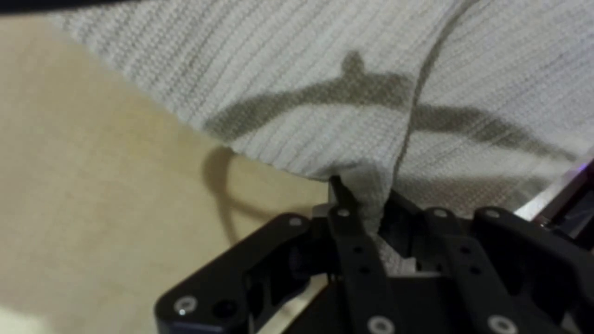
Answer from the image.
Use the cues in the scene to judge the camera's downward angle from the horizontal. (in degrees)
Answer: 67
